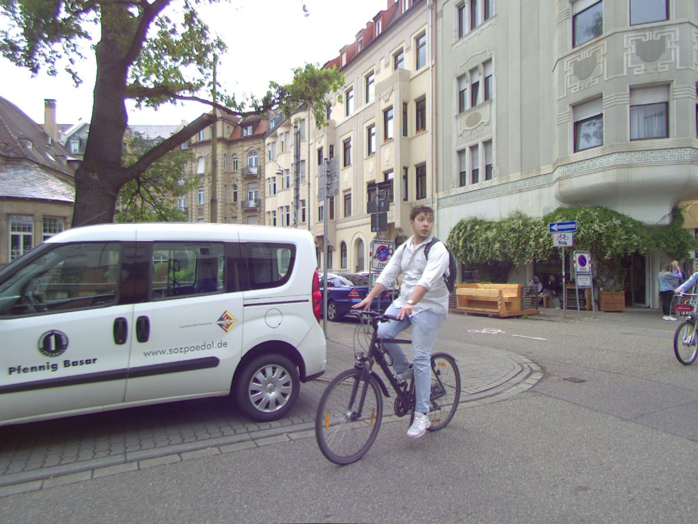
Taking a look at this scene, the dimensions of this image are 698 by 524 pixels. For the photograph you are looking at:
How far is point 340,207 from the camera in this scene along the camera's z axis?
3259 centimetres

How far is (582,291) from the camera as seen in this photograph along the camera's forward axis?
15.8m

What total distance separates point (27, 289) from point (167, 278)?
101cm

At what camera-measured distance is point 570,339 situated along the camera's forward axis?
8.94m

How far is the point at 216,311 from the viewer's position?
3.81m

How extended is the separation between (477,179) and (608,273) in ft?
23.3

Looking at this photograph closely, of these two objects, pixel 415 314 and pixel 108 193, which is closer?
pixel 415 314

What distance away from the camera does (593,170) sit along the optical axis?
15194mm

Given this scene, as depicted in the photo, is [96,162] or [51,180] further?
[51,180]

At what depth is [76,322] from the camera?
10.7 ft

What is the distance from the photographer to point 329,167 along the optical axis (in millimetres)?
8513

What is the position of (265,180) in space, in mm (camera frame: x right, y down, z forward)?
(-8995, -8394, 45873)

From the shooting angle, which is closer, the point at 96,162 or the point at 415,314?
the point at 415,314

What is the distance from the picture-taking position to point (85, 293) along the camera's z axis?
3477 mm

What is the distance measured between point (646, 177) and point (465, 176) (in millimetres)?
8126

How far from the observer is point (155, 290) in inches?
145

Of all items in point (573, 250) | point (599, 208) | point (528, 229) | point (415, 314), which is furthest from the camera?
point (528, 229)

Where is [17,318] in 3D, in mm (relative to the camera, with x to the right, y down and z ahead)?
(-2487, 408, 3091)

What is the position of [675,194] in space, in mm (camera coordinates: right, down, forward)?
(10882, -2151, 15000)

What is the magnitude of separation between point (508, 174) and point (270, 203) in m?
30.1

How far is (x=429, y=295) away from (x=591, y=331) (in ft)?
27.5

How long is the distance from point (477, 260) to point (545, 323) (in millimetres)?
8469

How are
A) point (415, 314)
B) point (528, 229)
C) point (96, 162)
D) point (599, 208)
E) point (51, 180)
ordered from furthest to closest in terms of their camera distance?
point (51, 180) → point (528, 229) → point (599, 208) → point (96, 162) → point (415, 314)
